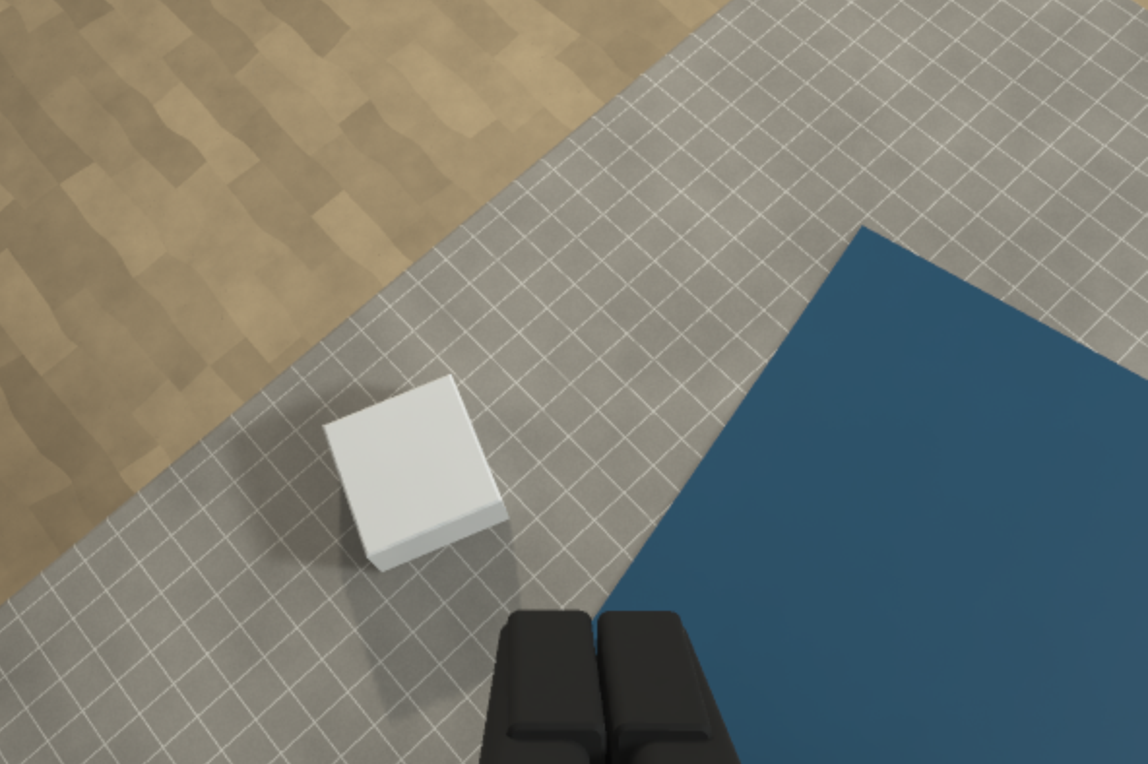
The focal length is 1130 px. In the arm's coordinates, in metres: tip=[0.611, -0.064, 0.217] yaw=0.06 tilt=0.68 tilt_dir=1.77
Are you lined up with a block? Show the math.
Block: at (414, 474)
Spot straight below the gripper: (620, 761)
Error right in the picture: about -0.062 m
Error up in the picture: about 0.082 m
Picture right, in the arm's axes = (cos(yaw), sin(yaw)) = (cos(0.06), sin(0.06)) = (0.998, 0.060)
Picture up, in the arm's axes = (-sin(yaw), cos(yaw)) = (-0.060, 0.998)
Move = error right * picture right + error up * picture up = -0.062 * (0.998, 0.060) + 0.082 * (-0.060, 0.998) = (-0.067, 0.078) m
Target = tip + move = (0.611, -0.064) + (-0.067, 0.078) = (0.544, 0.014) m
Distance to move = sqrt((-0.067)^2 + 0.078^2) = 0.103 m
Lined up (within 0.02 m)? 0.103 >= 0.02, so no
